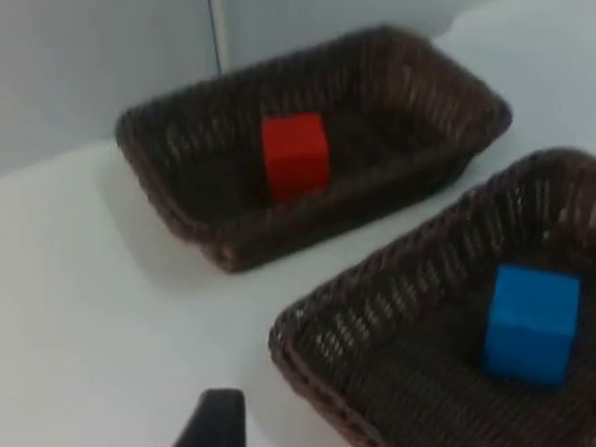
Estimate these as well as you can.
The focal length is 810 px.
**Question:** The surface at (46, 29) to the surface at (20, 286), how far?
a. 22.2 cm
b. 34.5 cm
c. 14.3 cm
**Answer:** a

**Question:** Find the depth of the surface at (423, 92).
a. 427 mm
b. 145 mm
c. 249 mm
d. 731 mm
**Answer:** d

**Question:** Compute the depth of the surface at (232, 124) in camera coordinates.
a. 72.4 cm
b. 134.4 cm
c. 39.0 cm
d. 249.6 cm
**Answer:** a

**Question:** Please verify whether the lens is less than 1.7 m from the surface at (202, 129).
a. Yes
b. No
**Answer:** a

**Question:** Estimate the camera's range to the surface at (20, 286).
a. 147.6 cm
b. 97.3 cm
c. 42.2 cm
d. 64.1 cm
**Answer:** d

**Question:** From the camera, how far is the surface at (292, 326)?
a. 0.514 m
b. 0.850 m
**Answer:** a

